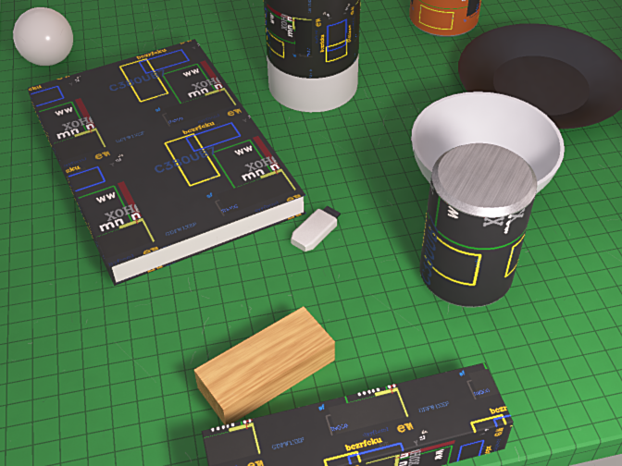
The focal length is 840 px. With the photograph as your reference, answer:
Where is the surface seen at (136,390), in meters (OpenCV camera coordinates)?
(-0.125, 0.113, 0.604)

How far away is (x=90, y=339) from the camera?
63.4cm

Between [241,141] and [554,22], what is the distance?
0.39 meters

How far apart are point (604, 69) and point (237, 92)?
363mm

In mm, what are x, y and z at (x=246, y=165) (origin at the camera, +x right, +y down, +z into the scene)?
(-55, -58, 726)

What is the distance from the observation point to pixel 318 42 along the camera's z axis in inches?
29.48

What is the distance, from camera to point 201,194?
27.67 inches

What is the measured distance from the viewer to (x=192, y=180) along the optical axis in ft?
2.34

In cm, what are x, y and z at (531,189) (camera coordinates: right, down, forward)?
(15.3, -3.0, 58.1)

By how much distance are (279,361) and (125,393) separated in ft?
0.37

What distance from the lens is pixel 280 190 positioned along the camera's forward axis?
0.70m

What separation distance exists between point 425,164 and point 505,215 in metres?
0.13

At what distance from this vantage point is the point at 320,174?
2.462 ft

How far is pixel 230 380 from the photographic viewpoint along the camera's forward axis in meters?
0.58

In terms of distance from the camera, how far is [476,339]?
630mm

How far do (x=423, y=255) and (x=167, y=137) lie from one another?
25.9 centimetres

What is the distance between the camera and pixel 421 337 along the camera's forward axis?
2.071 feet

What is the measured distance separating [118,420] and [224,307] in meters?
0.12
